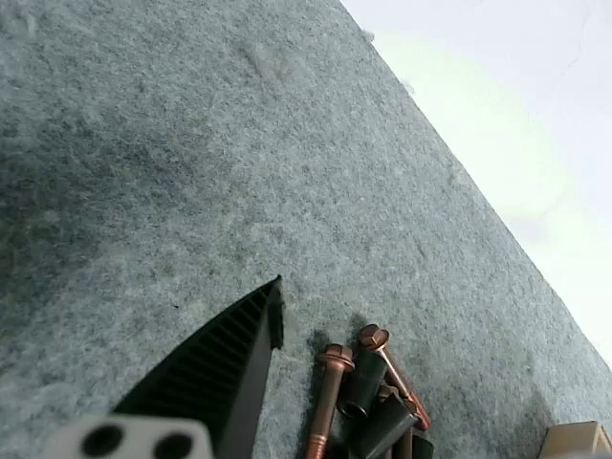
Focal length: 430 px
Comparing how far the surface at (186, 294) and the sleeve at (362, 387) are from the camera, the farther is the sleeve at (362, 387).
Between the bolt at (327, 392) and the surface at (479, 85), the more distant from the lens is the surface at (479, 85).
In terms of distance to the camera, between the surface at (573, 413) and the surface at (99, 45) the larger belongs to the surface at (573, 413).
Relative to the camera, the surface at (334, 150) sits at a depth of 31.2 centimetres.
Out of the surface at (295, 387) and the surface at (563, 163), the one further from the camera is the surface at (563, 163).
